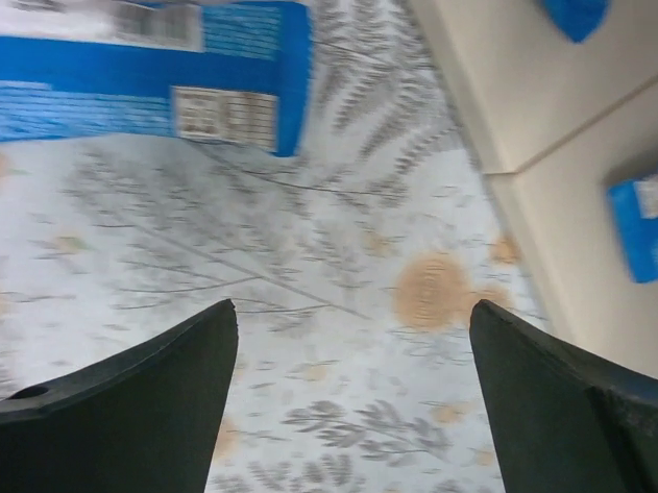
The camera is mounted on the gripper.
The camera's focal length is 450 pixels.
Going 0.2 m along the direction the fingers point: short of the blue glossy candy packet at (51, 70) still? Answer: No
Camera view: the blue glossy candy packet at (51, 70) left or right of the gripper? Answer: My answer: left.
